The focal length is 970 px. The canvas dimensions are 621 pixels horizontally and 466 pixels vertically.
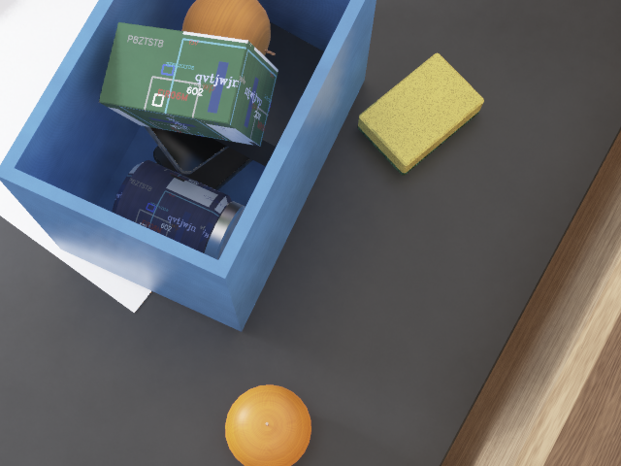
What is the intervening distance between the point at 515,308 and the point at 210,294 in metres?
0.320

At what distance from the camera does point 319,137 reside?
90.1cm

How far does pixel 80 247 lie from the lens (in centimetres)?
91.1

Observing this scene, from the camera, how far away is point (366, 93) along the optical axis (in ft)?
3.382

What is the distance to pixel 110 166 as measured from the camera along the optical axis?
97.7 cm

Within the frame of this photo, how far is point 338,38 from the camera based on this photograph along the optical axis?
2.637ft

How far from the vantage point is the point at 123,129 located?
969 mm

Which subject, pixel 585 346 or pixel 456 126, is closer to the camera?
pixel 585 346

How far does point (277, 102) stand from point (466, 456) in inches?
16.63

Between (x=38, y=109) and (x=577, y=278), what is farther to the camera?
(x=577, y=278)

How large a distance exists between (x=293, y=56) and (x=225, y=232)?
19.2 cm

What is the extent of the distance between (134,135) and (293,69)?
184 millimetres

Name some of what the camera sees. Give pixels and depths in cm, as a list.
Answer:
- sponge (420, 114): 99.1 cm
- jar (178, 208): 90.7 cm
- box (189, 83): 78.2 cm

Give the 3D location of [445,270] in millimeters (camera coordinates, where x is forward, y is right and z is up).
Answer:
(977, 137, -38)

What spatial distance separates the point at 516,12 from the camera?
1.061 m

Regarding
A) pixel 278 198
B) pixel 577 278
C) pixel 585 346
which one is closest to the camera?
pixel 585 346

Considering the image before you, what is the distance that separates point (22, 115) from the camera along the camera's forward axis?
101.8 cm

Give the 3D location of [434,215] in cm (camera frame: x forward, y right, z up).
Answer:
(99.3, 12.8, 1.9)
